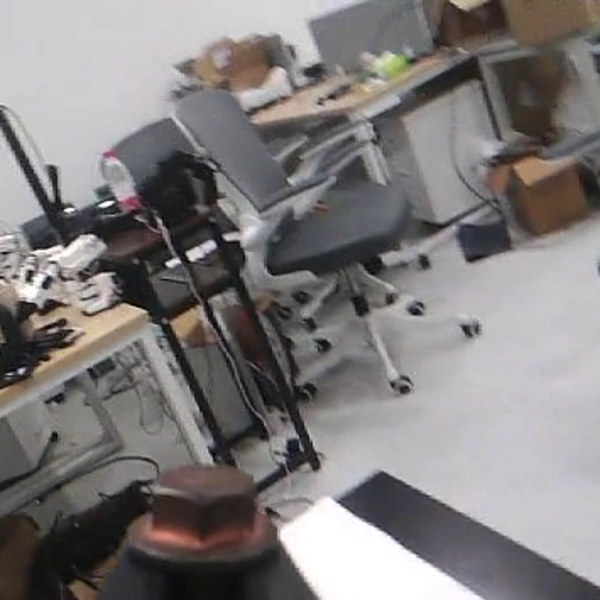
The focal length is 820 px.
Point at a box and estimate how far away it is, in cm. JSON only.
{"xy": [546, 195], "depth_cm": 329.1}
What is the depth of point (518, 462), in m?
2.137
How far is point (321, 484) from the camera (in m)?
2.434
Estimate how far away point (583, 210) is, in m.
3.311
